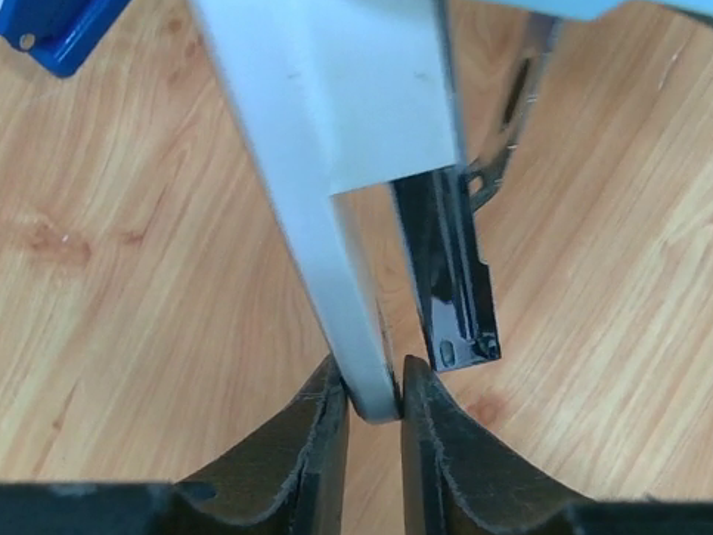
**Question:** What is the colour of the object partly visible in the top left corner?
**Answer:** Dark blue

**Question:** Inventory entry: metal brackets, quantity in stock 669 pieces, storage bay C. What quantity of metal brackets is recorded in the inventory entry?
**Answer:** 669 pieces

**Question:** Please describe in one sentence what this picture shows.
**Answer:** The picture shows two dark gripper fingers at the narrow end of a pale, elongated object, with a black metal part beside it and a wood-grain surface beneath.

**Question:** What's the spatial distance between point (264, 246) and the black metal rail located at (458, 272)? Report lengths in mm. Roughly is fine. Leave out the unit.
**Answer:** 131

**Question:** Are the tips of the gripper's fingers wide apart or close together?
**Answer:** The tips of the fingers are close together.

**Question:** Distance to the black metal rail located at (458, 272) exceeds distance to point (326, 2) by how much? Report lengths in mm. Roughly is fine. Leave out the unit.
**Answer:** 37

